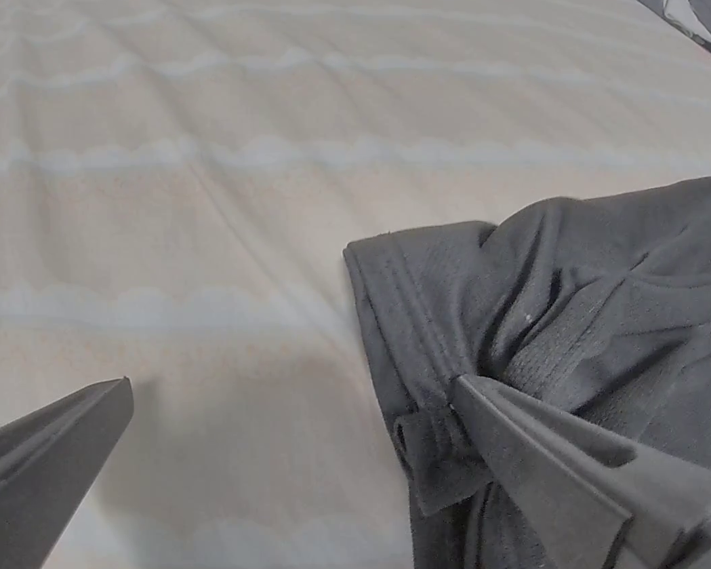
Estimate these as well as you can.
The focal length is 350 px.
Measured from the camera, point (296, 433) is 109 mm away.
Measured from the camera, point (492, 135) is 175 mm away.
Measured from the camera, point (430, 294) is 120 mm away.
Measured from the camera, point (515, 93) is 196 mm away.
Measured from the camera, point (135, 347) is 109 mm away.
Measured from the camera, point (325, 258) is 134 mm away.
